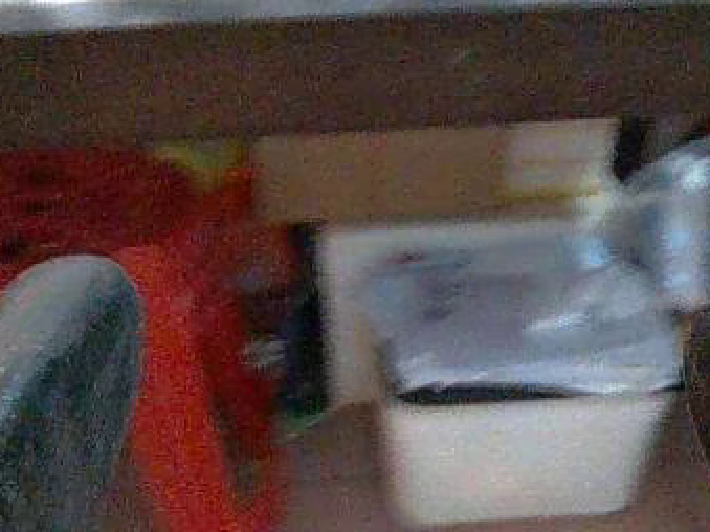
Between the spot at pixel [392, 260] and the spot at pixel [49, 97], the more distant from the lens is the spot at pixel [392, 260].
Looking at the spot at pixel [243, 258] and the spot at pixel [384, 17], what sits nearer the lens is the spot at pixel [384, 17].
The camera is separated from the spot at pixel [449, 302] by 95.8 cm.
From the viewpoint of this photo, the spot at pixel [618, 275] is 98.5 cm away.
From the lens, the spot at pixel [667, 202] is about 97.9 cm away.
